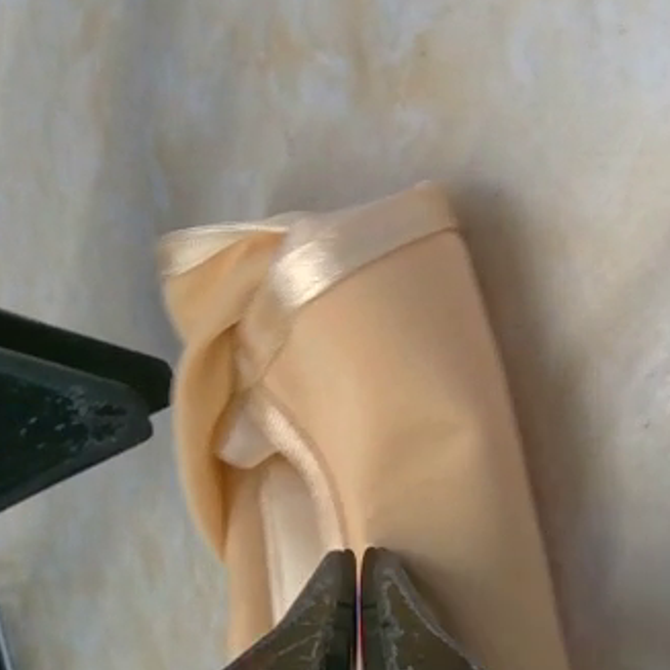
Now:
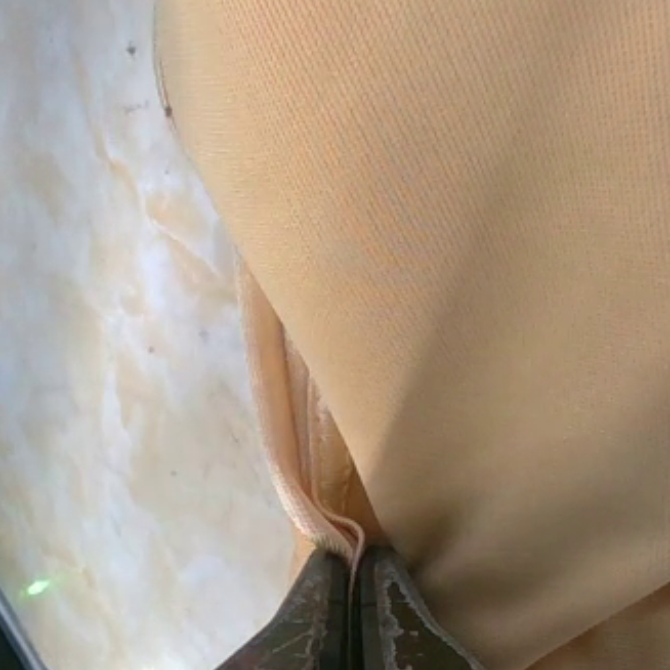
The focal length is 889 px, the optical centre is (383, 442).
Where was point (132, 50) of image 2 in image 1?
hidden
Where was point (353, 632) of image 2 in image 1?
on the gripper
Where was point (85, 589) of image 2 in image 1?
out of view
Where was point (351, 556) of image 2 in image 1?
on the gripper
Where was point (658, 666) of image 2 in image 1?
out of view
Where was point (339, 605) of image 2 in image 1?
on the gripper
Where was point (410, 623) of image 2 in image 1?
on the gripper
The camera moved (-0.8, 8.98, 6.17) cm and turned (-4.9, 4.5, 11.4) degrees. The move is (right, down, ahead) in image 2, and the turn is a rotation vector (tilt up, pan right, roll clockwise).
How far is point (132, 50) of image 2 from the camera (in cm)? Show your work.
Match in image 1: hidden, so can't triangulate
Estimated depth ≈ 17.1 cm
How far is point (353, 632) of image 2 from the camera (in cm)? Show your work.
Match in image 1: it moves with the camera, so can't triangulate
Estimated depth ≈ 11.1 cm
